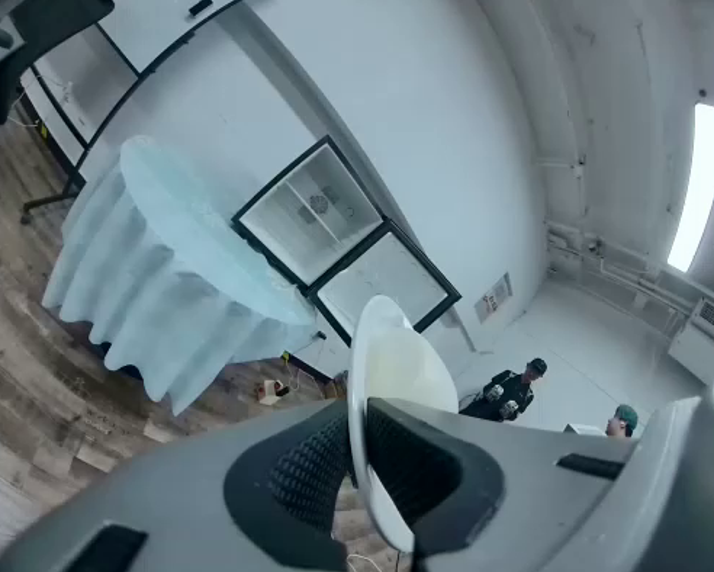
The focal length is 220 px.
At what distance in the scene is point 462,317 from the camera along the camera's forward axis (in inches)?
80.44

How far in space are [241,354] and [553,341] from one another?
9.754 ft

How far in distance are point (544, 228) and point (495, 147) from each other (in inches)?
50.20

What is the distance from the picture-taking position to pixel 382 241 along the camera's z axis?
2.727 feet

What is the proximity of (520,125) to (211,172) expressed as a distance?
2.366 meters

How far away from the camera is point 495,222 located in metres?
1.694

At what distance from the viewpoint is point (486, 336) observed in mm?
2347

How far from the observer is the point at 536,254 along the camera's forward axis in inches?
82.41

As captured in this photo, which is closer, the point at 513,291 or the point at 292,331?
the point at 292,331

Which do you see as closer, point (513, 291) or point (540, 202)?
point (540, 202)

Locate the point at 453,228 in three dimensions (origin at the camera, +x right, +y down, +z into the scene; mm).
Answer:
(742, -444, 1573)

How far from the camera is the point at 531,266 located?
7.031 ft

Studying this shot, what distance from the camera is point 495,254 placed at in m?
1.851

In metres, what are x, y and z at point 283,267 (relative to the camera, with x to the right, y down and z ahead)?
(-0.285, -0.070, 0.830)

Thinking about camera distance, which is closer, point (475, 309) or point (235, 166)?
point (235, 166)

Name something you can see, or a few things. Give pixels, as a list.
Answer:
- plate [401, 349]
- fridge [335, 241]

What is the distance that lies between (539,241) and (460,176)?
4.851 ft

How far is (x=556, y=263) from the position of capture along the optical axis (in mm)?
2205
